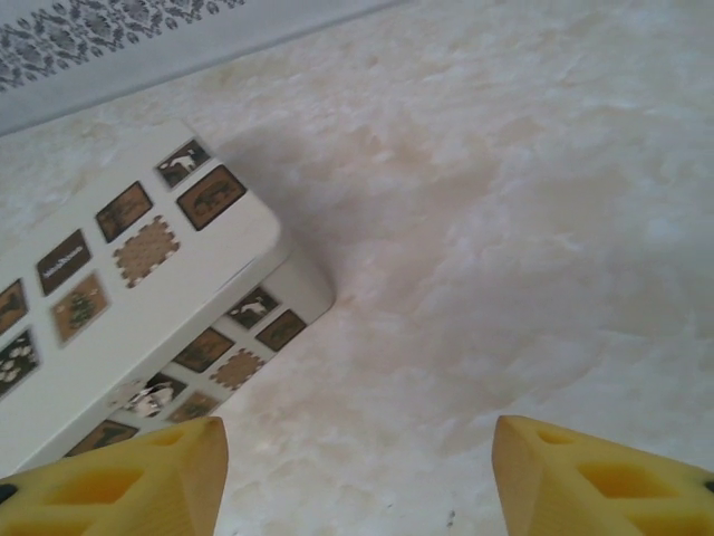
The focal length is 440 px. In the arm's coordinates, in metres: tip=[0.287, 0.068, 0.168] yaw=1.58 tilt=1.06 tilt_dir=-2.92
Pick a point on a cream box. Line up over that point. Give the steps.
Cream box: pixel (134, 313)
Going straight down, the gripper lands at: (468, 502)
Gap right in the picture ~ -0.156 m
Gap up in the picture ~ 0.090 m
Picture right, in the arm's axes = (cos(yaw), sin(yaw)) = (cos(1.58), sin(1.58)) = (-0.009, 1.000)
Picture up, in the arm's axes = (-sin(yaw), cos(yaw)) = (-1.000, -0.009)
Move = gap right * picture right + gap up * picture up = -0.156 * (-0.009, 1.000) + 0.090 * (-1.000, -0.009) = (-0.089, -0.157) m
Target = tip + move = (0.287, 0.068) + (-0.089, -0.157) = (0.198, -0.089) m
Length of the move = sqrt((-0.089)**2 + (-0.157)**2) = 0.180 m
Already lined up (within 0.02 m)? 0.180 >= 0.02, so no
